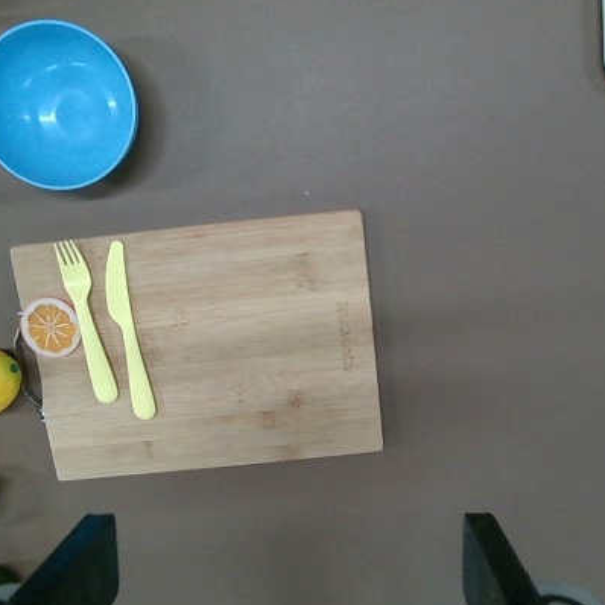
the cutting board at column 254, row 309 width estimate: 32.1 cm
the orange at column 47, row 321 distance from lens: 55.3 cm
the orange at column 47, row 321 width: 5.4 cm
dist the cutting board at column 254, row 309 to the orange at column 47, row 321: 19.5 cm
